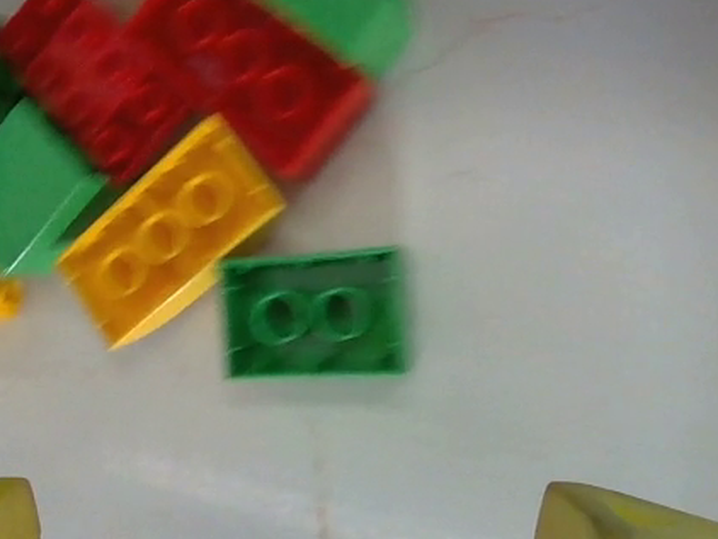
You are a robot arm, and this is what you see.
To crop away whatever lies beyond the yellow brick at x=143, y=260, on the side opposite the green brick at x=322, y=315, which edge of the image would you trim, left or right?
Left
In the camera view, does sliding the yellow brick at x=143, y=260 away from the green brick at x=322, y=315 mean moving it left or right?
Left
